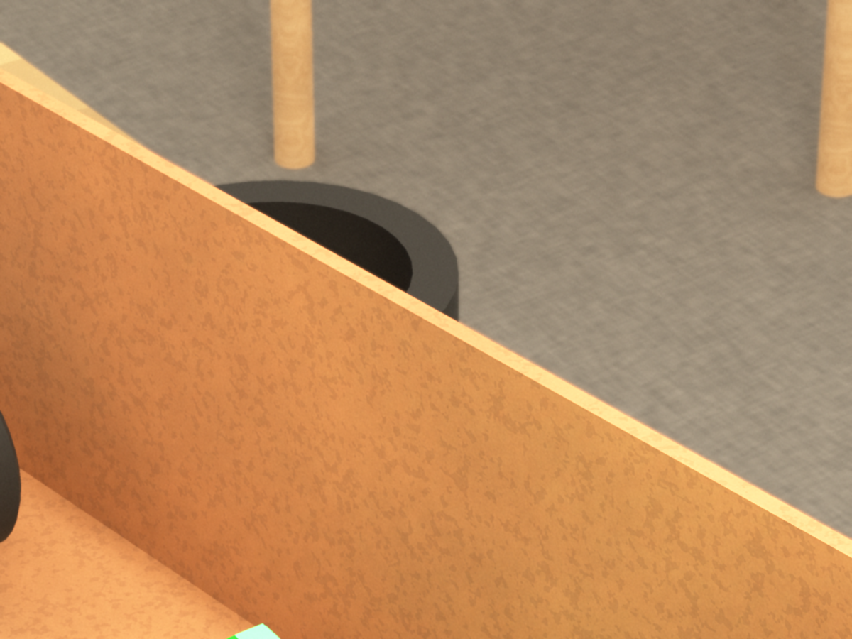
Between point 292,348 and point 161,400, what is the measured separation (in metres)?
0.064

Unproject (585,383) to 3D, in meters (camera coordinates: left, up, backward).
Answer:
(-0.101, -0.040, -2.183)

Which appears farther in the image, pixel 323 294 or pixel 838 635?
pixel 323 294

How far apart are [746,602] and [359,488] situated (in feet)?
0.406

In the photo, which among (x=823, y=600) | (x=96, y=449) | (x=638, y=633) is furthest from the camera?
(x=96, y=449)

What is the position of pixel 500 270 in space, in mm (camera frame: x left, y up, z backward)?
(-50, 33, -2304)

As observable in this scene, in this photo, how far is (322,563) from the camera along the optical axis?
82.5cm

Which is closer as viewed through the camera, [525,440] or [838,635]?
[838,635]

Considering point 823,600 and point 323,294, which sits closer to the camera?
point 823,600

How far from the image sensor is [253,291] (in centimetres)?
80.5

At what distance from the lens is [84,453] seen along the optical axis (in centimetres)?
89.1

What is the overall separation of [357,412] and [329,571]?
5.2cm

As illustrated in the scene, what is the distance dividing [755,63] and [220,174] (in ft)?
1.388

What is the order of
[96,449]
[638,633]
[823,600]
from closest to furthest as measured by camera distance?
1. [823,600]
2. [638,633]
3. [96,449]

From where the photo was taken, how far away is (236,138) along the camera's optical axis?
2462mm

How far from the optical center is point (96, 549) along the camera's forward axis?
887mm

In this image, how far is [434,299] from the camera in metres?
0.906

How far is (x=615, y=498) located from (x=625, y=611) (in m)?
0.028

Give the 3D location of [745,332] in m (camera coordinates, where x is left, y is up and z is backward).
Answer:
(-0.207, -0.009, -2.235)

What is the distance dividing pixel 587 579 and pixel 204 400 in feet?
0.432

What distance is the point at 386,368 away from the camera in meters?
0.776

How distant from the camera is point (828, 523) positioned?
6.725ft

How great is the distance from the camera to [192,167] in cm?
242.5
